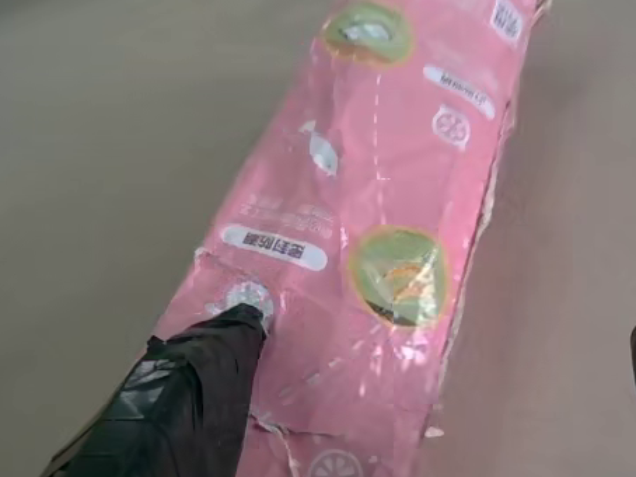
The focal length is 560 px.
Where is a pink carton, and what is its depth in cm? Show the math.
Location: (348, 222)
Edge pixels: (199, 249), (455, 323)
Size in pixels = sqrt((455 - 199)^2 + (323 - 249)^2) = 266 px
True size ≈ 5.3 cm
Distance = focal length * true size / size in pixels = 560 * 5.3 / 266 = 11.2 cm
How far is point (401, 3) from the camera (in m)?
0.138
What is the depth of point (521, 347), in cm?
15.2
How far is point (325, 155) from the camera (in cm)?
12.1
